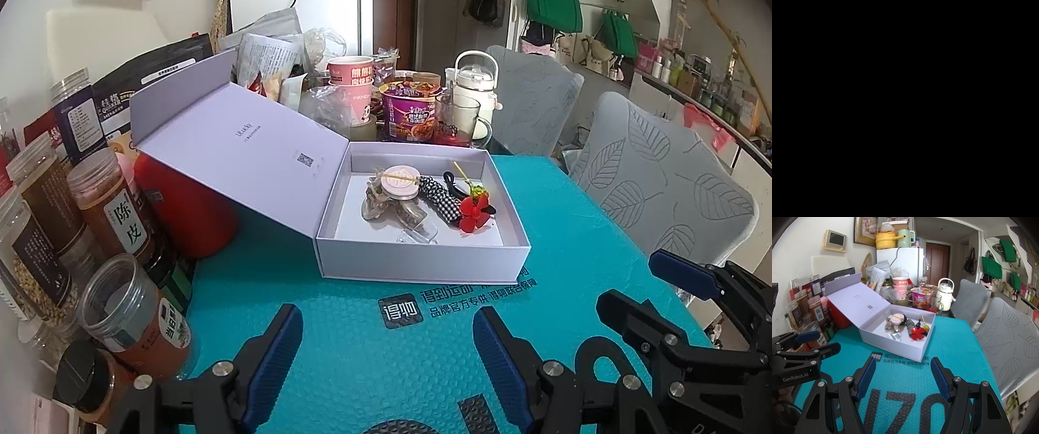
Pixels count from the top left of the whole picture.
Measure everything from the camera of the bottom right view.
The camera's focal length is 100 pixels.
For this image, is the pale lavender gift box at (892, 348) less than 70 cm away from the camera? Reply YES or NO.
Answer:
YES
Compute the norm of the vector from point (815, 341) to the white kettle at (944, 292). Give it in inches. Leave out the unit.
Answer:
25.3
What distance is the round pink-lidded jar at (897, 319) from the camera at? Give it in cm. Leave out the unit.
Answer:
38.7
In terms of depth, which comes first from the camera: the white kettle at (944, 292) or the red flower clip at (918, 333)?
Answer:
red flower clip
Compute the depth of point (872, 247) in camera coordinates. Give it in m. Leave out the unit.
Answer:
0.846
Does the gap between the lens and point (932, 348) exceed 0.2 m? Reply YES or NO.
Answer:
YES
